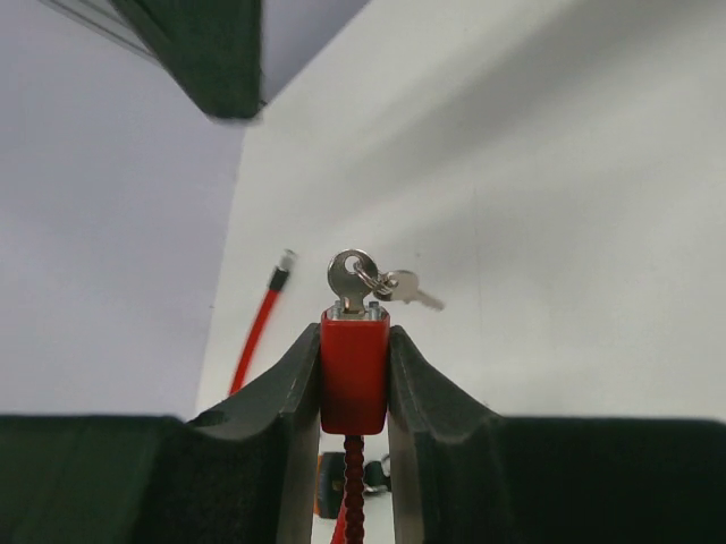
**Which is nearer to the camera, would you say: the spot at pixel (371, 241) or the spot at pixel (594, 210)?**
the spot at pixel (594, 210)

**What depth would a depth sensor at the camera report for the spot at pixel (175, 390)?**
58.4 cm

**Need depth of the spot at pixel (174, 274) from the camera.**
62.0 cm

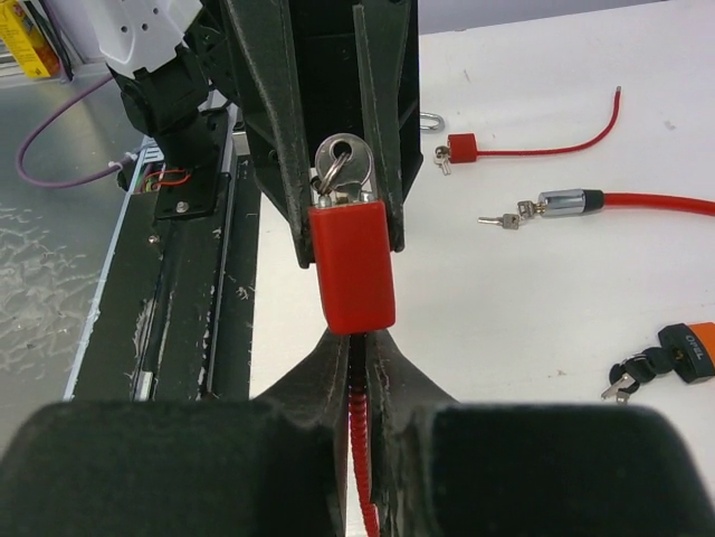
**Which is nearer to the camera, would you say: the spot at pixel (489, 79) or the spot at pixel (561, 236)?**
the spot at pixel (561, 236)

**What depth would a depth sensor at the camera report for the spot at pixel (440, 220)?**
46.7 cm

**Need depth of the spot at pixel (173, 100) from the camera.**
45.2 cm

